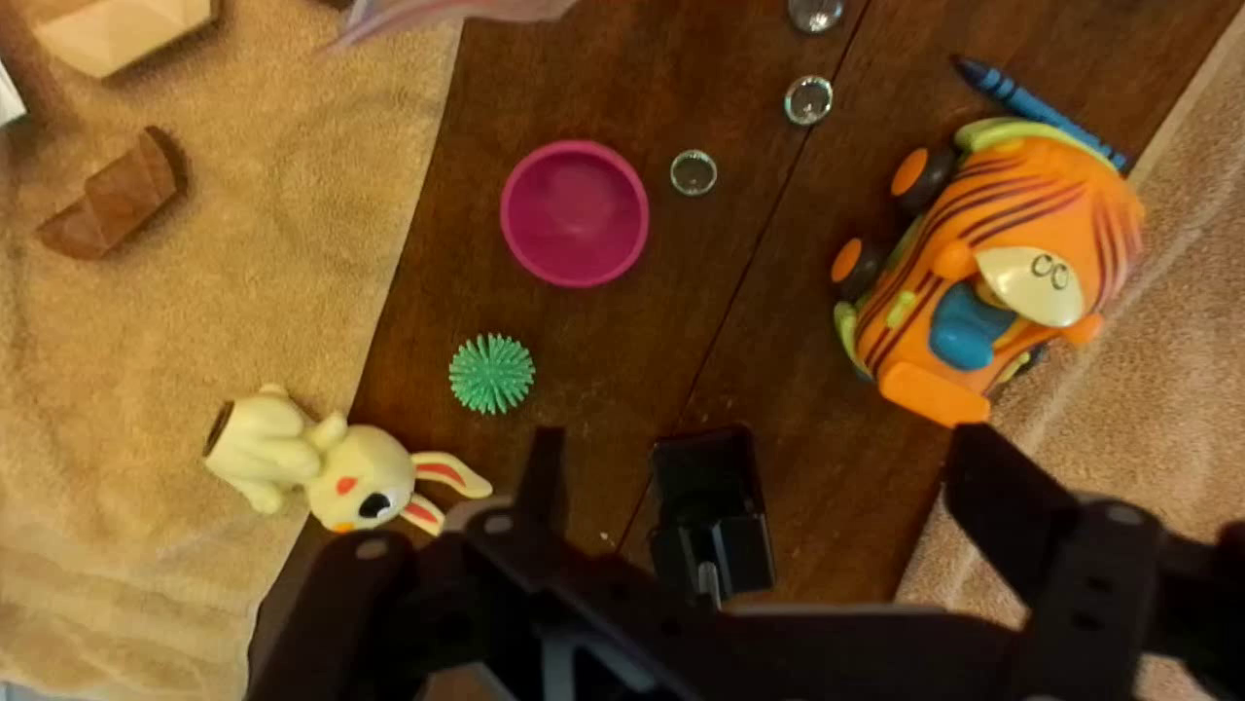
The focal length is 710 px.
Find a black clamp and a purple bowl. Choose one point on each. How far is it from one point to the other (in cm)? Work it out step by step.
Black clamp: pixel (709, 517), depth ≈ 32.4 cm
Purple bowl: pixel (574, 214), depth ≈ 30.9 cm
Gap in the image plane ≈ 14.7 cm
Depth gap = 32.4 - 30.9 = 1.5 cm
Straight-line distance = sqrt(gap in the image plane^2 + depth gap^2) = sqrt(14.7^2 + 1.5^2) = 14.8 cm
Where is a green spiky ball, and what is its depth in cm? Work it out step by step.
Pixel: (491, 375)
Edges: (448, 374), (535, 374)
Apparent size = 535 - 448 = 87 px
Real size ≈ 4.1 cm
Distance from the camera = focal length * real size / apparent size = 710 * 4.1 / 87 = 33.5 cm
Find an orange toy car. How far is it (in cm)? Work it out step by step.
Pixel: (993, 272)
Edges: (890, 400), (1076, 140)
Apparent size = sqrt((1076 - 890)^2 + (400 - 140)^2) = 320 px
Real size ≈ 11.6 cm
Distance from the camera = focal length * real size / apparent size = 710 * 11.6 / 320 = 25.7 cm
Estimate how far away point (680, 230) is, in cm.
32.1
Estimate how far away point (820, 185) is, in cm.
30.8
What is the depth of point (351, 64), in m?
0.284
